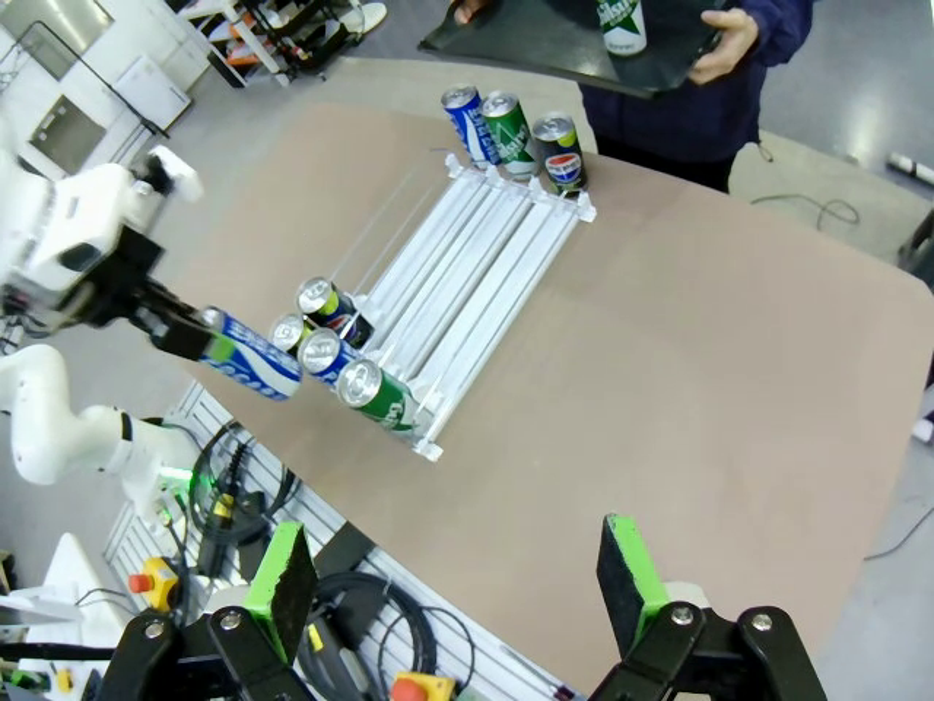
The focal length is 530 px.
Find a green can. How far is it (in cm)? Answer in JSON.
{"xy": [368, 387], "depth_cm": 51.4}
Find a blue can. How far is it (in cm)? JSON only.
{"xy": [461, 98], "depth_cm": 64.7}
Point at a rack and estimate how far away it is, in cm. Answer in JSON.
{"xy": [442, 305], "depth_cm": 68.5}
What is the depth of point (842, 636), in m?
1.01
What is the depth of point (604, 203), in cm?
66.5
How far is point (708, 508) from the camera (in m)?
0.49
